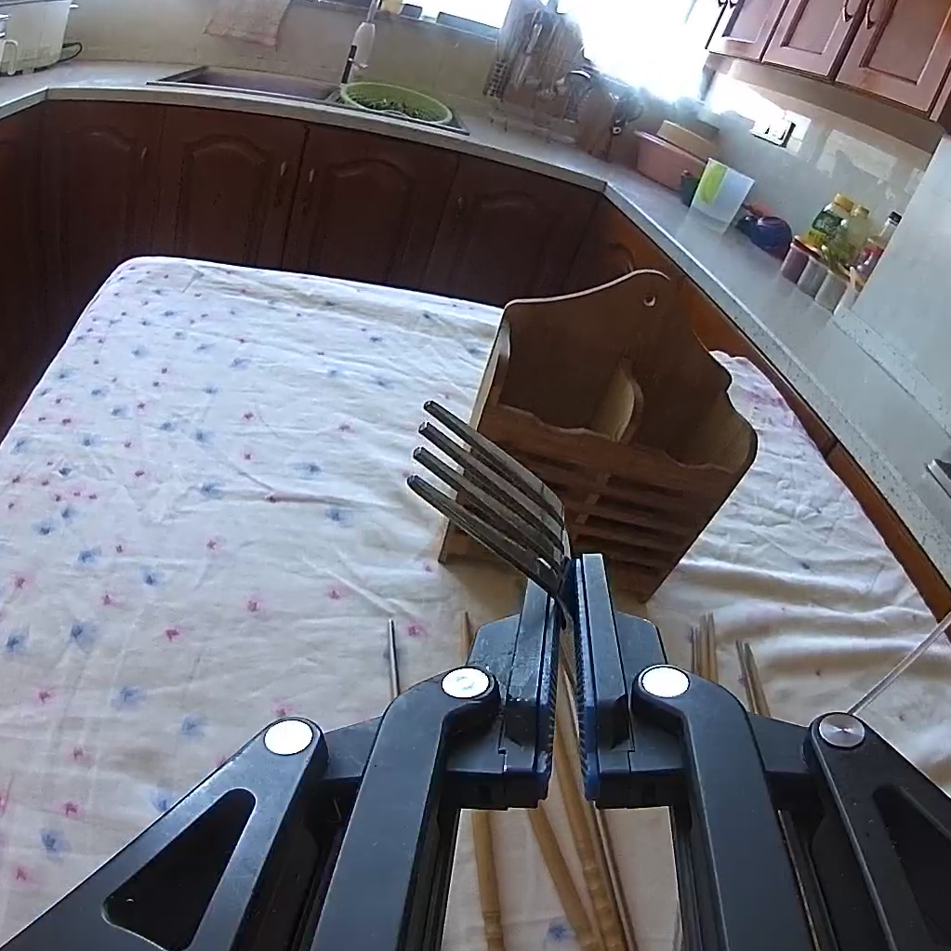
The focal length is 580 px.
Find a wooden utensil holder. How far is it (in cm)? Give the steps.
Position in the image: (594, 350)
Opposite edges: (528, 300), (708, 523)
Apparent size = sqrt((708 - 528)^2 + (523 - 300)^2) = 287 px
Real size: about 16.1 cm
Depth = focal length * real size / apparent size = 580 * 16.1 / 287 = 32.5 cm
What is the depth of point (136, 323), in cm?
38.0
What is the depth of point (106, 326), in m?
0.361
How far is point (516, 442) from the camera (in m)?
0.282
